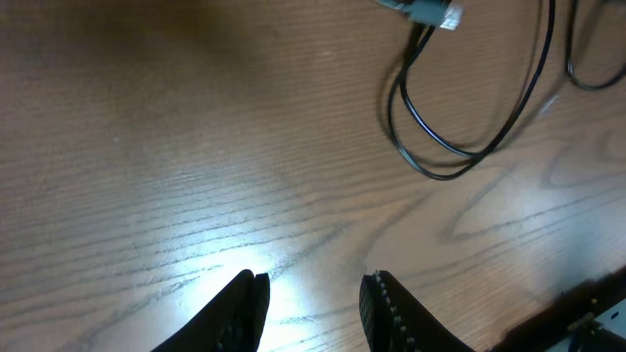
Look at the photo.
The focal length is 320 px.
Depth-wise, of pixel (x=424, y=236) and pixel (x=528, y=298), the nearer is pixel (x=424, y=236).
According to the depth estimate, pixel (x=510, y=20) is 28.4 centimeters from the camera.
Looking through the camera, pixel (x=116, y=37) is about 17.4 centimeters away.
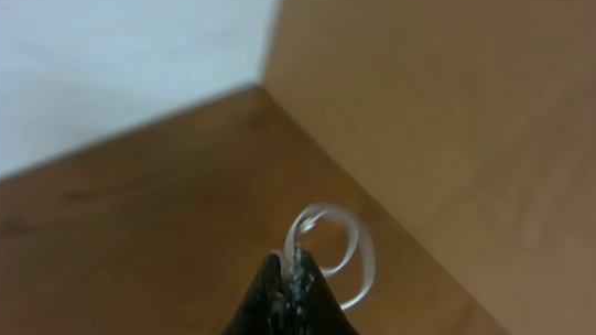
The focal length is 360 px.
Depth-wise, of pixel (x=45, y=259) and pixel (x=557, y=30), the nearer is pixel (x=557, y=30).
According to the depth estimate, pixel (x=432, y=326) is 50.2 centimeters from the camera.
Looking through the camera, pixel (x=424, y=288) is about 53.5 centimeters away.
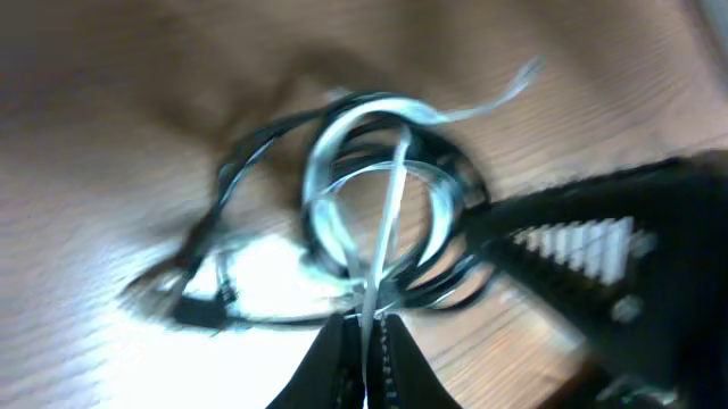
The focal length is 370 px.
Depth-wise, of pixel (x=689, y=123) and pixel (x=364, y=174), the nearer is pixel (x=364, y=174).
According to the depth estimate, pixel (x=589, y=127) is 31.9 centimeters from the camera.
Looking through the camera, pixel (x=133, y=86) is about 16.0 centimeters away.
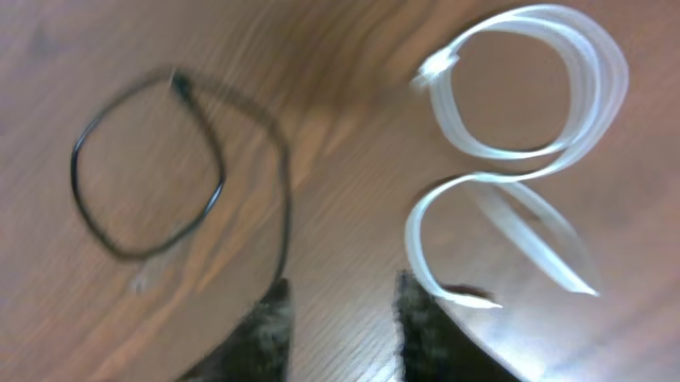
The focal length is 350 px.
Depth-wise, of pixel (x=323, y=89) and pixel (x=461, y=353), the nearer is pixel (x=461, y=353).
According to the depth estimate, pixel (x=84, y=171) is 30.7 centimeters from the camera.
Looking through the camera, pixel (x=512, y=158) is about 24.1 centimeters away.
